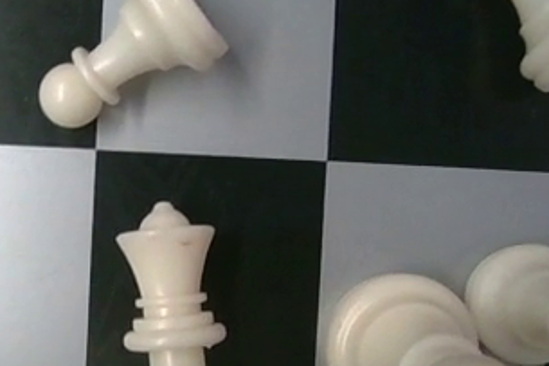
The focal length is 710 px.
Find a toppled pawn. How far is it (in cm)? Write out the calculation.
Pixel: (132, 42)
Endpoints: (41, 111), (193, 0)
Size in pixels = sqrt((193 - 41)**2 + (111 - 0)**2) = 188 px
Physical size ~ 2.5 cm
Depth = focal length * physical size / size in pixels = 710 * 2.5 / 188 = 9.4 cm
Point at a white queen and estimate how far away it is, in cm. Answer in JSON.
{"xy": [180, 341], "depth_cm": 8.6}
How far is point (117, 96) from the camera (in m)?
0.094
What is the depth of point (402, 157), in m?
0.096
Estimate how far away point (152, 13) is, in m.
0.084
